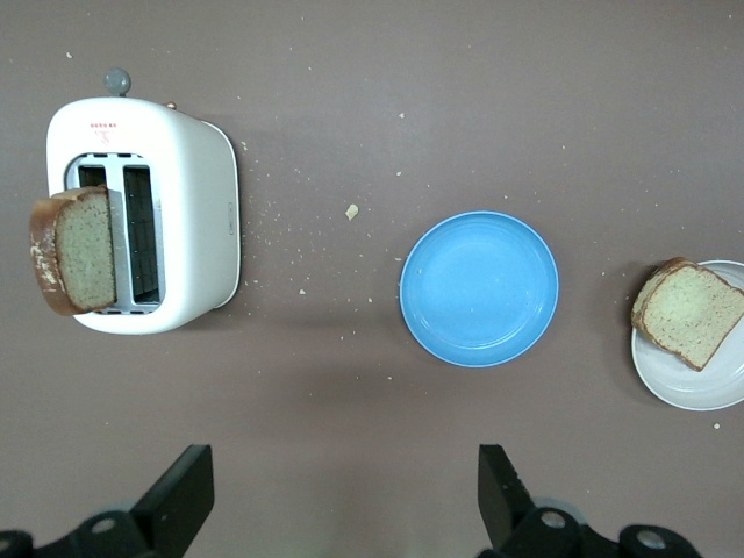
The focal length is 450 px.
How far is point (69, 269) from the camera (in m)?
0.361
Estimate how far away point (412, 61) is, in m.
0.539
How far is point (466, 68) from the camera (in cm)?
54.0
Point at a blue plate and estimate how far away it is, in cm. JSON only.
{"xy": [479, 281], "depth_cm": 57.8}
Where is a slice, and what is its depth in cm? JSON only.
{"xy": [71, 223], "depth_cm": 36.3}
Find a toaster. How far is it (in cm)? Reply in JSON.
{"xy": [166, 167], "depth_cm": 40.6}
